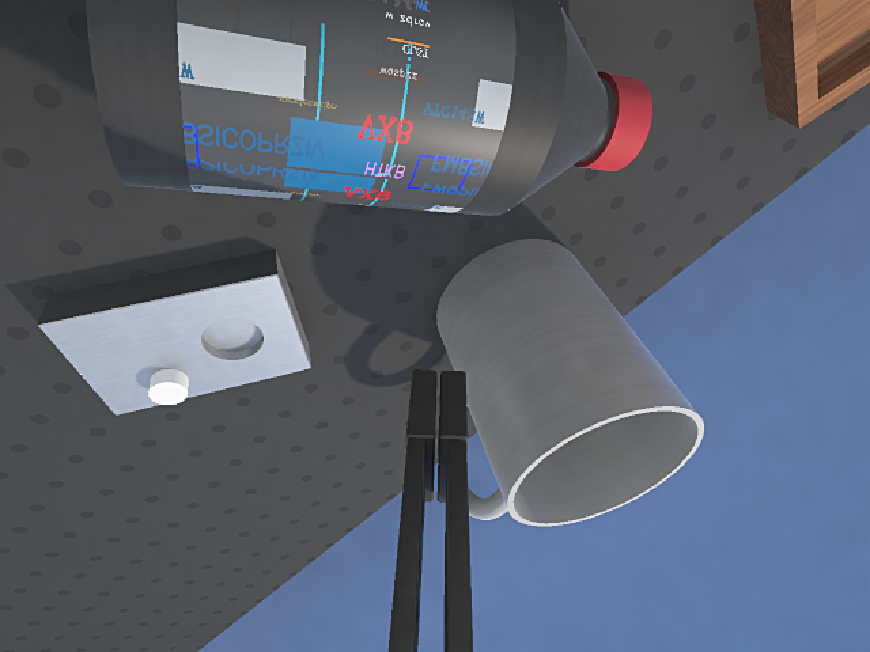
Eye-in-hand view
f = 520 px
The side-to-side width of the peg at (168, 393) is 1.5 centimeters.
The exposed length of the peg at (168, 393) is 0.7 centimeters.
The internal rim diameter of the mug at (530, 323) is 7.7 centimeters.
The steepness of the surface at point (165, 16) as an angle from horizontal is 25°.
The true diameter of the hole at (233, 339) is 2.5 centimeters.
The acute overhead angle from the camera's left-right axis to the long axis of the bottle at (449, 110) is 15°.
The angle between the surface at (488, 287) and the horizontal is 90°.
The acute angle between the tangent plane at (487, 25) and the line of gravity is 43°.
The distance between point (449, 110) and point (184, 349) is 15.3 centimeters.
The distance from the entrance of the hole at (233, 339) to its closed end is 0.5 centimeters.
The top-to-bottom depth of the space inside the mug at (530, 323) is 9.5 centimeters.
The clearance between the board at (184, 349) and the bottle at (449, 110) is 4.9 centimeters.
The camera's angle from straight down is 47°.
